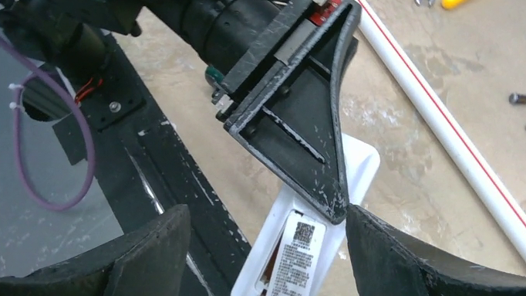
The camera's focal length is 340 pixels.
fingertips to the white oblong plastic remote control at (x=301, y=253) ... 2.5 inches.
